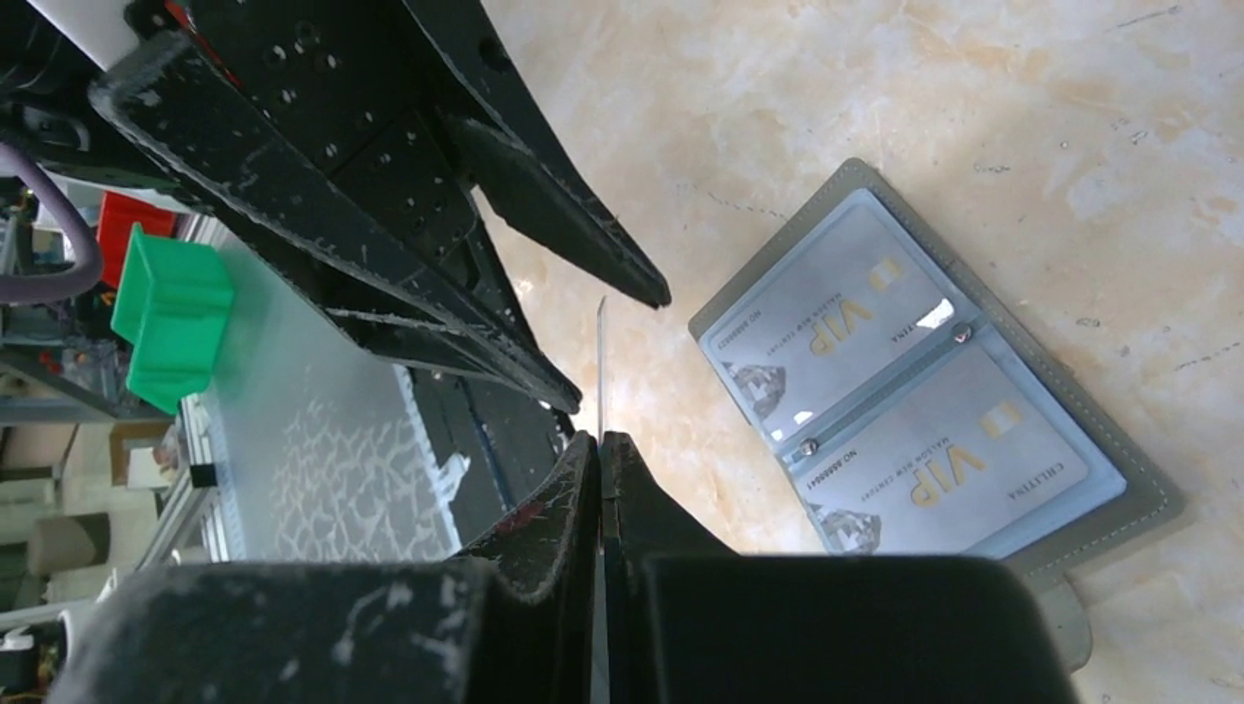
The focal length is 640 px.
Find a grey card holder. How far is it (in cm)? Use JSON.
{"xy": [948, 448], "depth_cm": 21.5}
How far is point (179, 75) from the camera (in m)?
0.127
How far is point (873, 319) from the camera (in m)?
0.236
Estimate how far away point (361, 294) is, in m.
0.183
